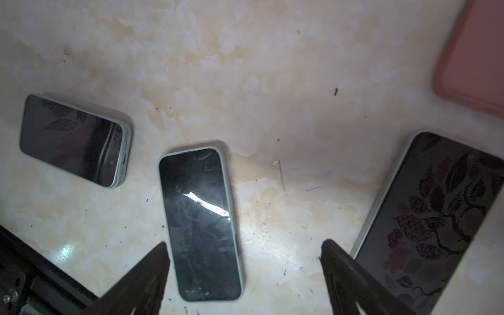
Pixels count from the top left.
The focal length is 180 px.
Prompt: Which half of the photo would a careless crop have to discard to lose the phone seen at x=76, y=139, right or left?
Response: left

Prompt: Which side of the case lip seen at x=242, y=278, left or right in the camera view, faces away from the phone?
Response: right

